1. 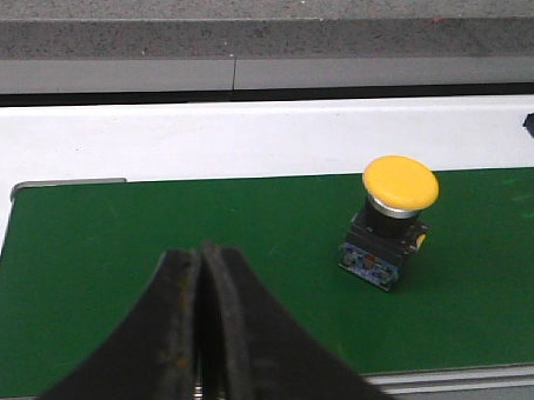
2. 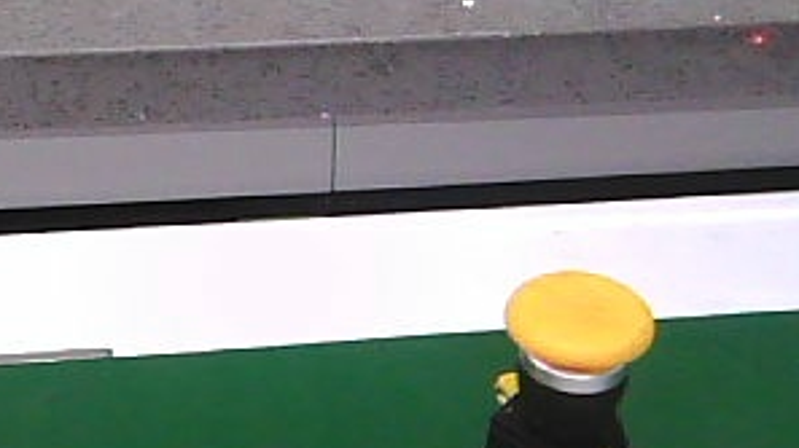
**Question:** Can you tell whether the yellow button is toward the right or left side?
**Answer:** right

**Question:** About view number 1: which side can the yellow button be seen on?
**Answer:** right

